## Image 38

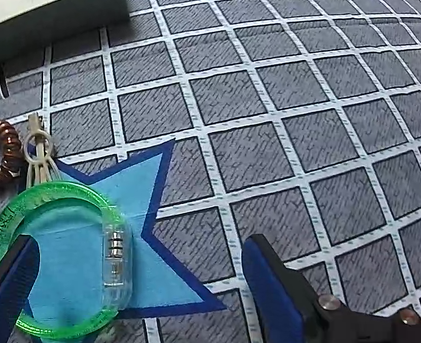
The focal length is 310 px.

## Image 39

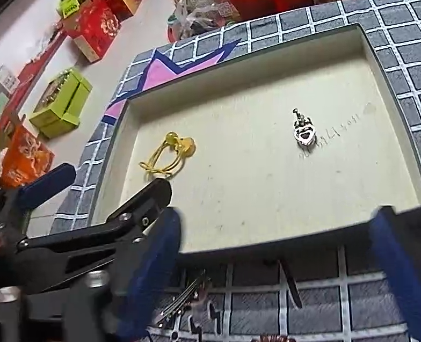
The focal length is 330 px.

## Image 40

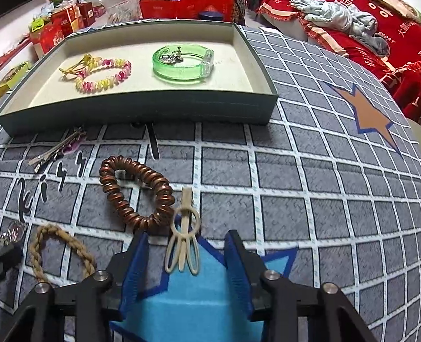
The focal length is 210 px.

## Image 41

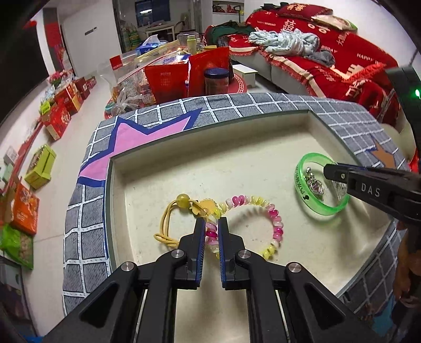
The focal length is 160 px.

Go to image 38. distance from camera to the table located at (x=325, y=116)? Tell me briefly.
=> Close to 174 millimetres.
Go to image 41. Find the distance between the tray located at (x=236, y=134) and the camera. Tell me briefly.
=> About 194 millimetres from the camera.
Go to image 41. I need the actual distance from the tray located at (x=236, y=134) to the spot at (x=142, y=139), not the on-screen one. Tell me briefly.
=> Estimated: 140 millimetres.
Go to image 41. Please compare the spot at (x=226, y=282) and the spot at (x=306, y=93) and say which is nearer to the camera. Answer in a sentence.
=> That's the spot at (x=226, y=282).
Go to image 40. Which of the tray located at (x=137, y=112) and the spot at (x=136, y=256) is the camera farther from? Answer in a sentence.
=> The tray located at (x=137, y=112) is farther.
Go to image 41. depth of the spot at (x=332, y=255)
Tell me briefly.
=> 121 millimetres or so.
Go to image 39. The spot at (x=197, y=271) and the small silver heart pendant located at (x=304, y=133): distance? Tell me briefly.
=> ~150 millimetres
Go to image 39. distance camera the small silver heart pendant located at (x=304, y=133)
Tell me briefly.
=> Close to 279 millimetres.
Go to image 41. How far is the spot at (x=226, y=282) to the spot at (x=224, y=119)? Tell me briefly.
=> Roughly 233 millimetres.
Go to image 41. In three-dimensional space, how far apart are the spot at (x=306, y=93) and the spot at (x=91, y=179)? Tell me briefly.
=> 1274 millimetres or so.
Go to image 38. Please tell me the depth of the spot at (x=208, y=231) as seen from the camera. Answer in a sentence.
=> It's roughly 143 millimetres from the lens.
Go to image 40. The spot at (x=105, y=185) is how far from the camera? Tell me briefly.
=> 121 millimetres from the camera.
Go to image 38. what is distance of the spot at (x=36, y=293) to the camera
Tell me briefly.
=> Approximately 124 millimetres.
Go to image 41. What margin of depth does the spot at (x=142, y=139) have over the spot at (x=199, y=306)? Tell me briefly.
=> Roughly 120 millimetres farther from the camera.
